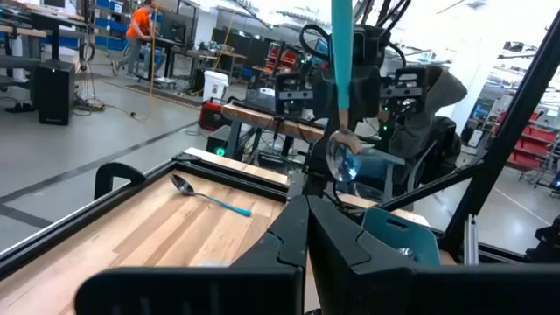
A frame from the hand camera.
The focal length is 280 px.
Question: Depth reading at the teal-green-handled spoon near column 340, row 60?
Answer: ~0.261 m

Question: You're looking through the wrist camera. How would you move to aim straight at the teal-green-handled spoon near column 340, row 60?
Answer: right by 0.044 m; up by 0.052 m

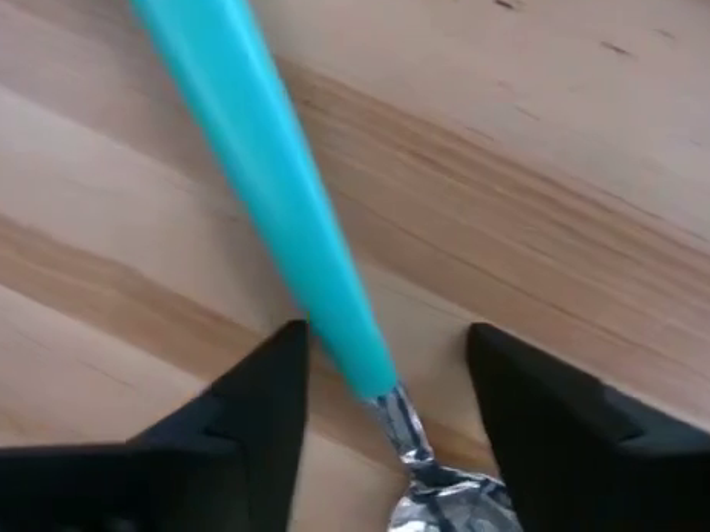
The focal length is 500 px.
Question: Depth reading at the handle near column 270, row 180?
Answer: ~0.082 m

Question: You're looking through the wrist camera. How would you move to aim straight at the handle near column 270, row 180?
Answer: left by 0.025 m; up by 0.038 m

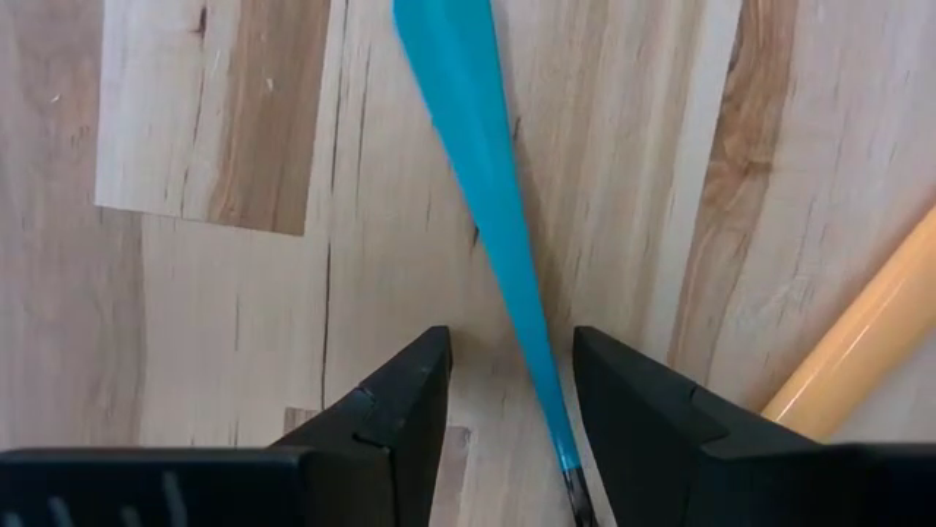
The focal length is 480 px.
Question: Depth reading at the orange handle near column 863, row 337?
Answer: ~0.108 m

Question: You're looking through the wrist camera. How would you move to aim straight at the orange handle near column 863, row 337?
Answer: right by 0.080 m; up by 0.003 m

